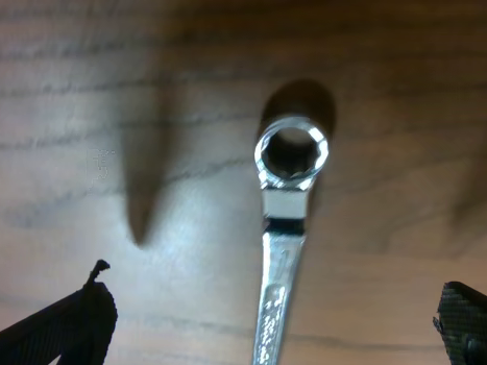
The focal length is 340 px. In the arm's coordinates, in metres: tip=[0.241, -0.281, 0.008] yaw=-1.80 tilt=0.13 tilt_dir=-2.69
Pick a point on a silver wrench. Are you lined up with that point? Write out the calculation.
Silver wrench: at (291, 147)
Spot straight below the gripper: (270, 286)
Offset right in the picture: about 0.007 m
Offset up in the picture: about 0.042 m
Picture right, in the arm's axes = (cos(yaw), sin(yaw)) = (cos(-1.80), sin(-1.80)) = (-0.227, -0.974)
Picture up, in the arm's axes = (-sin(yaw), cos(yaw)) = (0.974, -0.227)
Move = offset right * picture right + offset up * picture up = 0.007 * (-0.227, -0.974) + 0.042 * (0.974, -0.227) = (0.039, -0.016) m
Goal = tip + move = (0.241, -0.281) + (0.039, -0.016) = (0.280, -0.297) m
Distance to move = sqrt(0.039^2 + (-0.016)^2) = 0.042 m
Lined up (within 0.02 m)? 0.042 >= 0.02, so no
